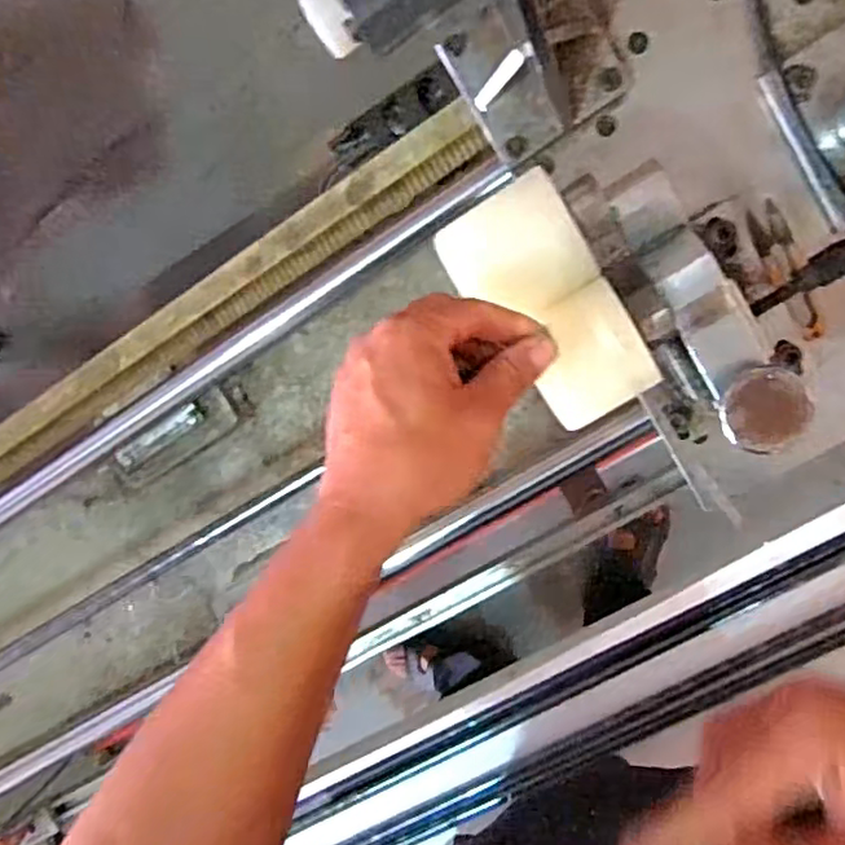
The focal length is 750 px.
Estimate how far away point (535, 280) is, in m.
0.411
